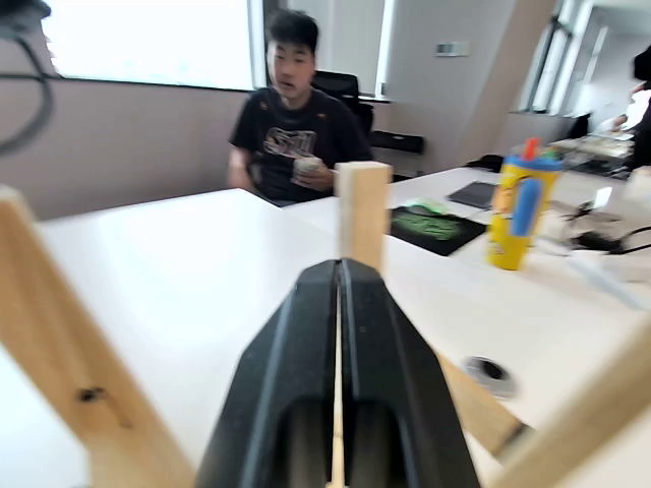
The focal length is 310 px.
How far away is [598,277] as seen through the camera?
1.859ft

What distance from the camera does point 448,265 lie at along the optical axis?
608mm

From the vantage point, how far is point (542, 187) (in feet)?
1.679

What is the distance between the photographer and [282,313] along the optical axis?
0.229ft

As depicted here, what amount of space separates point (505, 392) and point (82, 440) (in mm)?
378

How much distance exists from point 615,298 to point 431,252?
0.320m

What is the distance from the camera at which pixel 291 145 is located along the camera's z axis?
1098 mm

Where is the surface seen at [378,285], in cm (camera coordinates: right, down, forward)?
(1.2, 0.7, 7.8)

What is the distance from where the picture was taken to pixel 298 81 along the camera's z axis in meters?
0.969

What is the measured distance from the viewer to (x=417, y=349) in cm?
6.6

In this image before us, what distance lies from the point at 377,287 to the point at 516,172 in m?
0.569

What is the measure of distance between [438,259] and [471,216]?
0.336m

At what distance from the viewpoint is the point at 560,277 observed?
1.962ft

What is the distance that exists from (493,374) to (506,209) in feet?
1.070

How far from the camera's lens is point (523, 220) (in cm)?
53.8

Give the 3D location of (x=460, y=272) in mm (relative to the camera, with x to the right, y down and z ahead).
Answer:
(242, 29, 581)

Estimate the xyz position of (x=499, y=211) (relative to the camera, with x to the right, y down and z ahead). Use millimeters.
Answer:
(312, -85, 575)

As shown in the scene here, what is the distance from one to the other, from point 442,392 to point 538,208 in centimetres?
58.5
